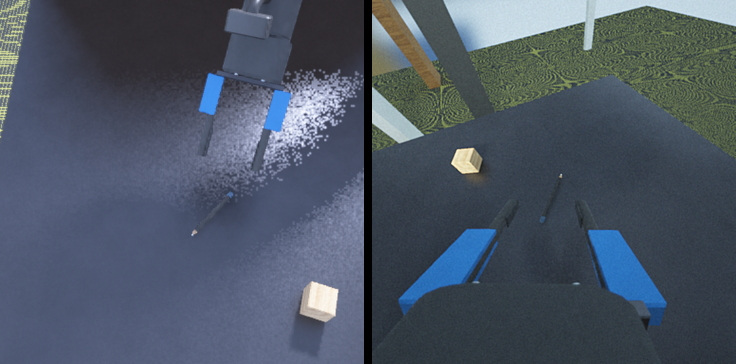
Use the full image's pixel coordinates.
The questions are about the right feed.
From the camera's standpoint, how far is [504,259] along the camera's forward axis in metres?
0.21

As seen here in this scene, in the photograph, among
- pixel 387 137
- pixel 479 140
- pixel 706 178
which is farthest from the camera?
pixel 387 137

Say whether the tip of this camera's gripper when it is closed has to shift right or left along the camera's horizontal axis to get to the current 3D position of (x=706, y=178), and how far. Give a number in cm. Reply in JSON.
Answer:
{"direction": "right", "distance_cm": 26.0}

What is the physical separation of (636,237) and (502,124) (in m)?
0.36

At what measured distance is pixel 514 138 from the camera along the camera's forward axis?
13.10 inches

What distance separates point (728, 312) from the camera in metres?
0.16

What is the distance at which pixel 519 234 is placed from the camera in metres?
0.22

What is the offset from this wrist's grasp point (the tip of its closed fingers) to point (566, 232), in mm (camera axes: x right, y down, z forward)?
(26, 52, 53)

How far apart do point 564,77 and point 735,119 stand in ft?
6.95

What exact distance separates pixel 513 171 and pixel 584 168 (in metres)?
0.14

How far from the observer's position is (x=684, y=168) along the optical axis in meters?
0.26

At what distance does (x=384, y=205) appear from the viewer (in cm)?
27.0

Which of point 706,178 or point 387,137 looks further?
point 387,137

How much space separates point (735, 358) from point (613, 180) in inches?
8.68

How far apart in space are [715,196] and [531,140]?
0.34 meters

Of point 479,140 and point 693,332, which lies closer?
point 693,332

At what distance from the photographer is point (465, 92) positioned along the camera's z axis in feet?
4.56

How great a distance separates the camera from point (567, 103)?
386 millimetres

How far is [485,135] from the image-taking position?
34.7cm

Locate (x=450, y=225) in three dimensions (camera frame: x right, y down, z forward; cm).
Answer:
(-16.9, 7.1, 23.9)

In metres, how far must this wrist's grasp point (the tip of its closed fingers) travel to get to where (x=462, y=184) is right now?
0.20

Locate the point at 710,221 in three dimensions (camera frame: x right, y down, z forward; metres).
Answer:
(0.221, 0.057, 0.208)

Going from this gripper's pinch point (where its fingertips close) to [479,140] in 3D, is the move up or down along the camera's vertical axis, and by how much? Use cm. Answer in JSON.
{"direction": "up", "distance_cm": 12.1}

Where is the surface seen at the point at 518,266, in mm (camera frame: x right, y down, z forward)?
(-49, 115, 200)

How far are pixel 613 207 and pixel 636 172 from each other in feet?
0.27

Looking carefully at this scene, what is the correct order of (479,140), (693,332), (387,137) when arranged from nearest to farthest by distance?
1. (693,332)
2. (479,140)
3. (387,137)

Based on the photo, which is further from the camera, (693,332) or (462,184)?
(462,184)
